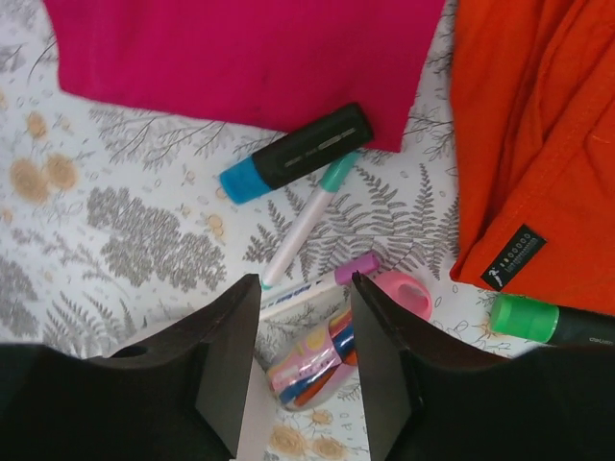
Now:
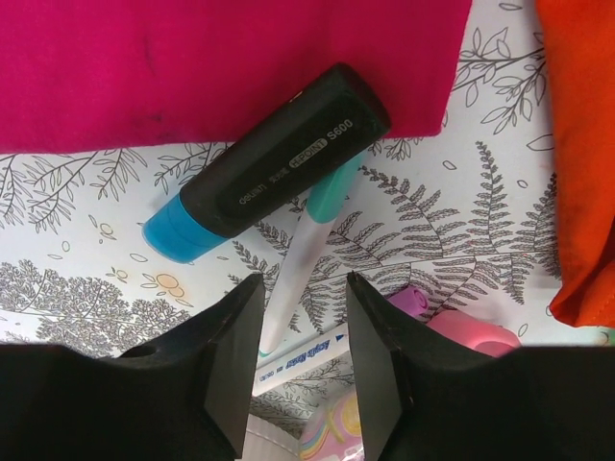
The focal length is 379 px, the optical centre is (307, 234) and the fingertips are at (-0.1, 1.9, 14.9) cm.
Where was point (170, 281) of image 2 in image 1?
[217, 222]
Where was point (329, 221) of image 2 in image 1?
[332, 192]
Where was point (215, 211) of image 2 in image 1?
[271, 168]
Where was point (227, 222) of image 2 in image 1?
[275, 177]
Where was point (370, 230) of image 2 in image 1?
[353, 208]
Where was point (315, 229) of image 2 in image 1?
[322, 198]
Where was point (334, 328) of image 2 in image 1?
[316, 278]
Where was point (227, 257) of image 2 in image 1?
[261, 210]
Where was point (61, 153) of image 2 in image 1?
[197, 118]
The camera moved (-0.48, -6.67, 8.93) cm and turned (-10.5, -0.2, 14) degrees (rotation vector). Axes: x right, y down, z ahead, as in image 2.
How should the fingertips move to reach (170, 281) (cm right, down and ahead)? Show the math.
In image 1: (217, 222)
Lens distortion: small
Without the rotation = (217, 222) rotated by (10.5, 0.2, -14) degrees = (208, 175)
Disparity in y = 175 - 281 = -106 px
Pixels from centre = 175 - 234 = -59 px
Depth = (focal length * move down - pixels from centre * move ahead) / disparity = (379 * (-6.67) - (-59) * 8.93) / (-106) = (-2527.93 - (-526.87)) / (-106) = -2001.06 / (-106) = 18.9 cm
Right of the camera = (x - centre x) * depth / focal length = (170 - 307) * 18.9 / 379 = -6.8 cm
Down from the camera = (y - centre y) * depth / focal length = (281 - 234) * 18.9 / 379 = 2.3 cm
From the fingertips = (right, down, depth) - fingertips = (-6.8, 2.3, 18.9) - (-0.1, 1.9, 14.9) = (-6.7, 0.4, 4.0) cm
Between the fingers? no
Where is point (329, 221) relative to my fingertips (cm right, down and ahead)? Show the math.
In image 1: (332, 192)
Lens distortion: small
Without the rotation = (332, 192) rotated by (10.5, 0.2, -14) degrees = (314, 115)
Disparity in y = 115 - 221 = -106 px
Pixels from centre = 115 - 234 = -119 px
Depth = (focal length * move down - pixels from centre * move ahead) / disparity = (379 * (-6.67) - (-119) * 8.93) / (-106) = (-2527.93 - (-1062.67)) / (-106) = -1465.26 / (-106) = 13.8 cm
Right of the camera = (x - centre x) * depth / focal length = (329 - 307) * 13.8 / 379 = 0.8 cm
Down from the camera = (y - centre y) * depth / focal length = (221 - 234) * 13.8 / 379 = -0.5 cm
From the fingertips = (right, down, depth) - fingertips = (0.8, -0.5, 13.8) - (-0.1, 1.9, 14.9) = (0.9, -2.4, -1.1) cm
Between the fingers? no
